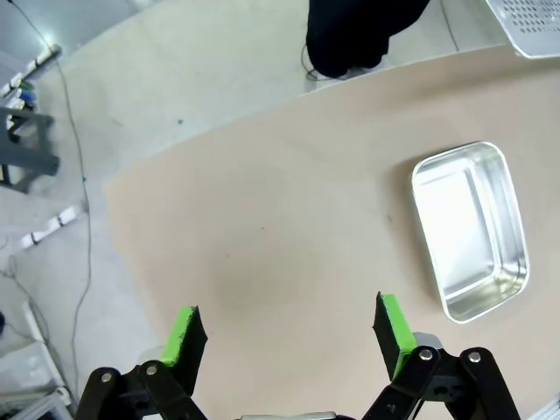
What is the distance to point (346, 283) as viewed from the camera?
0.354 m

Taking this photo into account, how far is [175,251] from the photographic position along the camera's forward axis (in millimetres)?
362

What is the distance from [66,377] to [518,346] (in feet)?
6.354

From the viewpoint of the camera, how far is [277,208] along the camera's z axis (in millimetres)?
357

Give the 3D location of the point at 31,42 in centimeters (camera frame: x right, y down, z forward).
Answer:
(-158.0, -109.1, 133.4)

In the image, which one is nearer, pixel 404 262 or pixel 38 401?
pixel 404 262

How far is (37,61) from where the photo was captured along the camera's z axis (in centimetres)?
131.3

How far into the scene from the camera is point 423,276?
1.150ft

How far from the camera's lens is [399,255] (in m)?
0.352

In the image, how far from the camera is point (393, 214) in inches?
13.85

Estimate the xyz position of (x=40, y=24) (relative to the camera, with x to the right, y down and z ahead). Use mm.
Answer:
(-1532, -1212, 1331)

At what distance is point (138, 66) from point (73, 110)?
1.368 ft

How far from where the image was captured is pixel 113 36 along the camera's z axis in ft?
4.302

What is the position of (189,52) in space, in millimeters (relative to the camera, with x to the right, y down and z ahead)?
(-419, -749, 1291)

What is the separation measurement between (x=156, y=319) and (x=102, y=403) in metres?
0.317

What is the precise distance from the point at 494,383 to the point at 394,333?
1.71 inches

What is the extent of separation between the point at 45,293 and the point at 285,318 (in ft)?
5.233

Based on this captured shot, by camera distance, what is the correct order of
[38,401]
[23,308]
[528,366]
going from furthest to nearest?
[23,308] → [38,401] → [528,366]

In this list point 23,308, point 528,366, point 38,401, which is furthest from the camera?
point 23,308

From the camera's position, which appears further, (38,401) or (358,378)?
(38,401)

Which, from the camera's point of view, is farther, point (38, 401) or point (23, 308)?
point (23, 308)

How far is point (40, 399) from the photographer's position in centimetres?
111.4

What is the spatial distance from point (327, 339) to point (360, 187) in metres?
0.181
